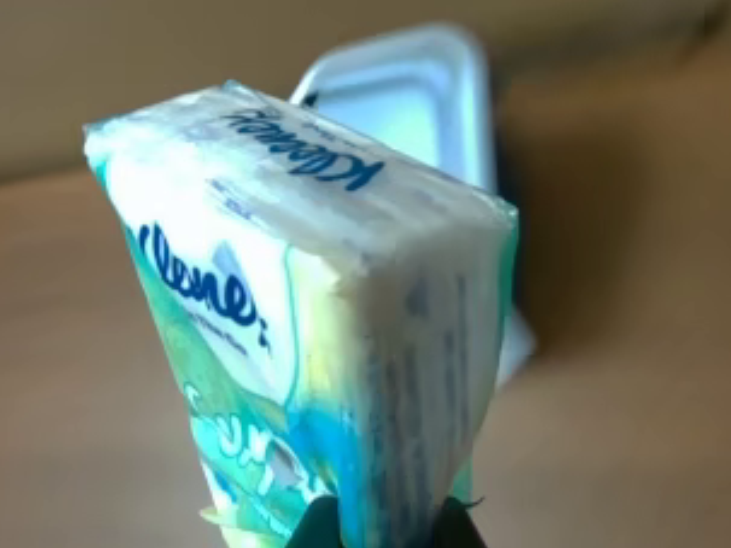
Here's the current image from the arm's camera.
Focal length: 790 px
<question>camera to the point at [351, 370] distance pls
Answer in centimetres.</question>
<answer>approximately 7.1 cm</answer>
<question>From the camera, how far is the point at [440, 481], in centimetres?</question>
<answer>approximately 8.3 cm</answer>
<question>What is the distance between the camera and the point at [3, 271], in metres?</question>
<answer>approximately 0.508 m</answer>
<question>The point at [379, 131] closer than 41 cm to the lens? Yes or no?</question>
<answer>yes</answer>
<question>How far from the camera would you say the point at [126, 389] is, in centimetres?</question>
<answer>approximately 42.5 cm</answer>
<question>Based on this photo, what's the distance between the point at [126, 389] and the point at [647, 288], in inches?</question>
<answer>approximately 10.7 in</answer>
